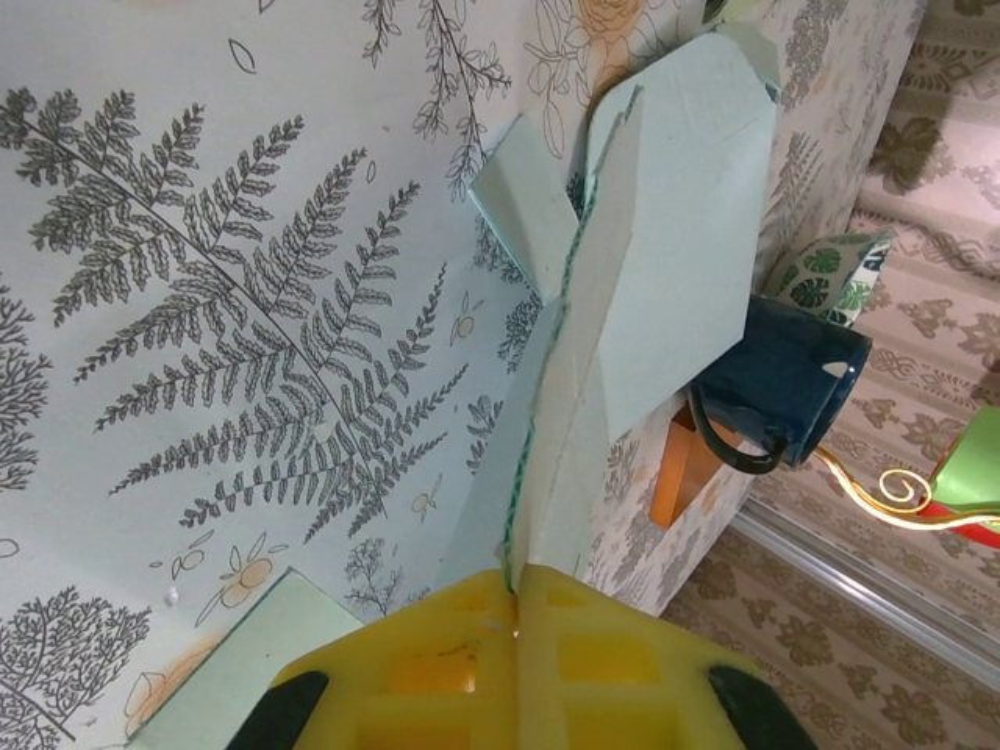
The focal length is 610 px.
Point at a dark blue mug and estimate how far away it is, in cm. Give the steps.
Position in the image: (778, 386)
Endpoints: (724, 460), (818, 318)
Apparent span = √((818 - 724)² + (460 - 318)²) = 170 px
Actual span ≈ 10.1 cm
Depth = focal length · actual span / apparent span = 610 · 10.1 / 170 = 36.2 cm
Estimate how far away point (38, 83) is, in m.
0.094
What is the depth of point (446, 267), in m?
0.183
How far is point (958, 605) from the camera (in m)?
0.757
